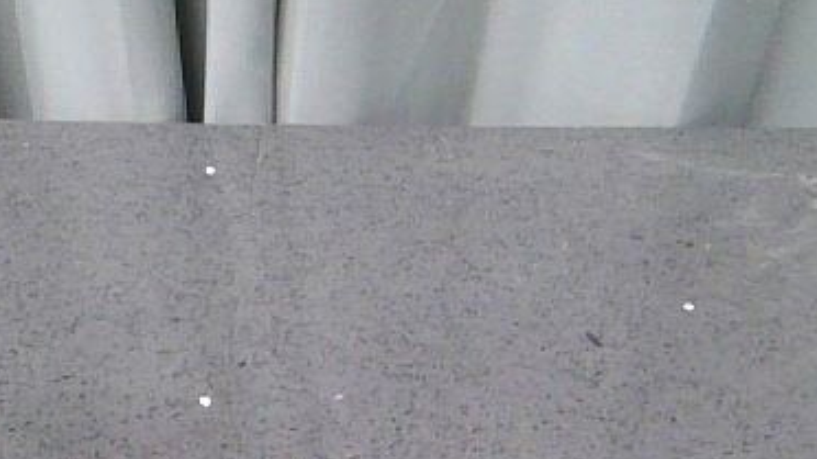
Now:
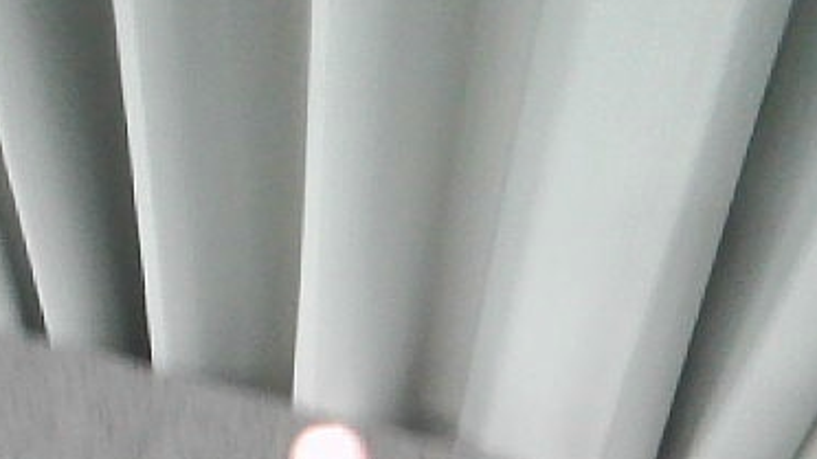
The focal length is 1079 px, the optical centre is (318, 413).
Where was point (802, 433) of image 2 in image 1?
[269, 27]
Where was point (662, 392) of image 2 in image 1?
[158, 17]
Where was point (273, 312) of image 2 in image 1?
out of view
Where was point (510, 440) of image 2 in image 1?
[65, 107]
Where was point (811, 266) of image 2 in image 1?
out of view
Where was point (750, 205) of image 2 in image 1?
out of view
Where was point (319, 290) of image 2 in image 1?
out of view
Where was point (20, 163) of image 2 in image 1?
out of view
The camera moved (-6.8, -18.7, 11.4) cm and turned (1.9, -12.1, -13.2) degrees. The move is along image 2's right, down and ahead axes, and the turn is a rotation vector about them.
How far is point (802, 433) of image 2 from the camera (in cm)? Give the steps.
In image 1: (269, 27)
Lens distortion: small
Without the rotation = (269, 27) rotated by (-1.9, 12.1, 13.2) degrees = (583, 84)
Disparity in y = 84 - 433 = -349 px
Pixels from centre = 84 - 413 = -329 px
Depth = (focal length × move down - pixels from centre × move ahead) / disparity = (1079 × (-18.7) - (-329) × 11.4) / (-349) = (-20177.3 - (-3750.6)) / (-349) = -16426.7 / (-349) = 47.1 cm
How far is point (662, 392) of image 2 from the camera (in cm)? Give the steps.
In image 1: (158, 17)
Lens distortion: small
Without the rotation = (158, 17) rotated by (-1.9, 12.1, 13.2) degrees = (475, 57)
Disparity in y = 57 - 392 = -335 px
Pixels from centre = 57 - 413 = -356 px
Depth = (focal length × move down - pixels from centre × move ahead) / disparity = (1079 × (-18.7) - (-356) × 11.4) / (-335) = (-20177.3 - (-4058.4)) / (-335) = -16118.9 / (-335) = 48.1 cm
